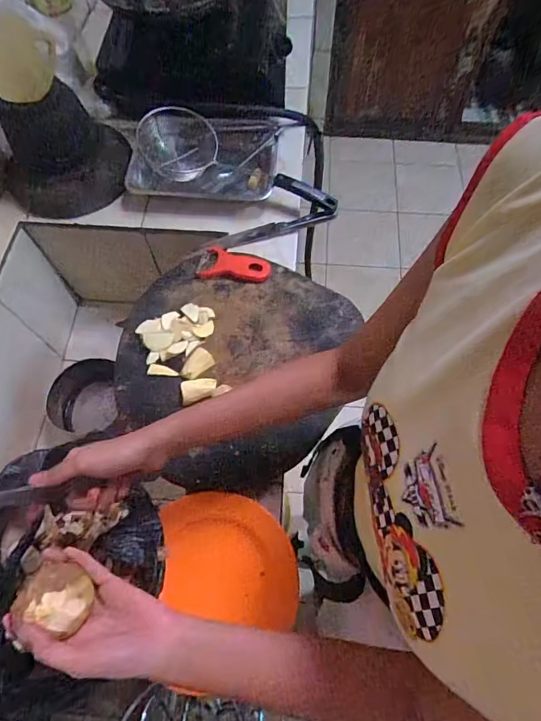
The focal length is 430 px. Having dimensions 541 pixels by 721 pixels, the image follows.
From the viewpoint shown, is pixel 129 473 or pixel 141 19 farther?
pixel 141 19

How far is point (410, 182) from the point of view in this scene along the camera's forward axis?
1.842 metres

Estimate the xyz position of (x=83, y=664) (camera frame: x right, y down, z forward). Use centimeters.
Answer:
(-14.3, 23.2, 33.1)

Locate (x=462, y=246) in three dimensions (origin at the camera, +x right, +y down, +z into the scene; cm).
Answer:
(11.6, -6.9, 25.6)

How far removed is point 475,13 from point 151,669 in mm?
2112

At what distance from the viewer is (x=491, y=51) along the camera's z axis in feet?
5.713

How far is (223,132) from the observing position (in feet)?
2.790

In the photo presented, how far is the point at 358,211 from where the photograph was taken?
180.4 centimetres

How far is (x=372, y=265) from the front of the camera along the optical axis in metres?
1.666

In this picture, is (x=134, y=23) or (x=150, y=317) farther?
(x=134, y=23)

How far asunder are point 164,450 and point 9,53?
82.8 centimetres

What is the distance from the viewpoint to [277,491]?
59.1cm

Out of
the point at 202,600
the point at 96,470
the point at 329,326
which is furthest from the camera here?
the point at 329,326

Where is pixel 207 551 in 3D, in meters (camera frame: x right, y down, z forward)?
(-0.082, 0.248, 0.559)

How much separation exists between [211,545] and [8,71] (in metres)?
0.935

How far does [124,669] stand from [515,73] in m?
2.534

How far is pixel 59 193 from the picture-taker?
2.696 feet

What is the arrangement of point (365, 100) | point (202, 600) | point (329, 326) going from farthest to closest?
point (365, 100)
point (329, 326)
point (202, 600)

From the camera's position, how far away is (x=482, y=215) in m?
0.246

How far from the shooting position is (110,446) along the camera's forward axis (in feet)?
1.355

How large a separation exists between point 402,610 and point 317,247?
5.184 feet

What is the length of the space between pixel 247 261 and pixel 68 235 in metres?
0.392

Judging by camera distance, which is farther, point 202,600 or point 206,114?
point 206,114
